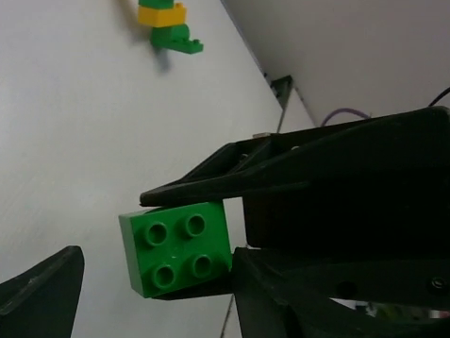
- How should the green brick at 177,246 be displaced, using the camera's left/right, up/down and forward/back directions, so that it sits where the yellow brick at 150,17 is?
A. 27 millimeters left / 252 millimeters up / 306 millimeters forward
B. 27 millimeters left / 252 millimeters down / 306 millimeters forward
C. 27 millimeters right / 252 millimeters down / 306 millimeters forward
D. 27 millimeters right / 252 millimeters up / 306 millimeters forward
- A
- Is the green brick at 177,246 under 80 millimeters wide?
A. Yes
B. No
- A
